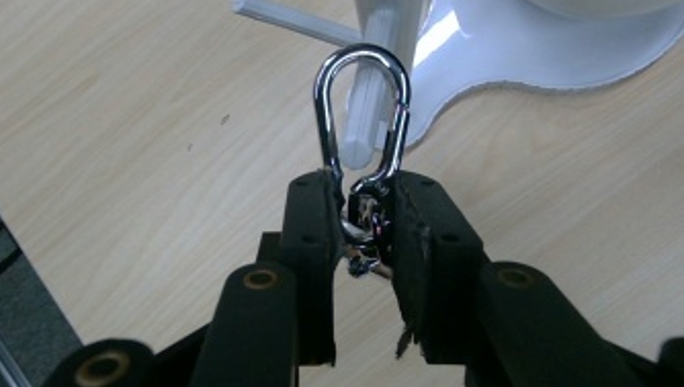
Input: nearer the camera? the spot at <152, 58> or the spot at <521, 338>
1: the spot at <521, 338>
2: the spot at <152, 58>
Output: 1
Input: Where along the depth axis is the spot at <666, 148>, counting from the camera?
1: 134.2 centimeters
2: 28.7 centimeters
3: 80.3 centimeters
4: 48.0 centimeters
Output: 2
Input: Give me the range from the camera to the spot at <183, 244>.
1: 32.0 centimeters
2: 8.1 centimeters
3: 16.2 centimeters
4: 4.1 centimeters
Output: 1
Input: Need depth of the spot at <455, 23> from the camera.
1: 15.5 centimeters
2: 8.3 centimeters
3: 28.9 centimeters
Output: 3
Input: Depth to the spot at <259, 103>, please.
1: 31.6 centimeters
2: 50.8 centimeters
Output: 1
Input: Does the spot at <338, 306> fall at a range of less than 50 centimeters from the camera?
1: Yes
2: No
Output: 1
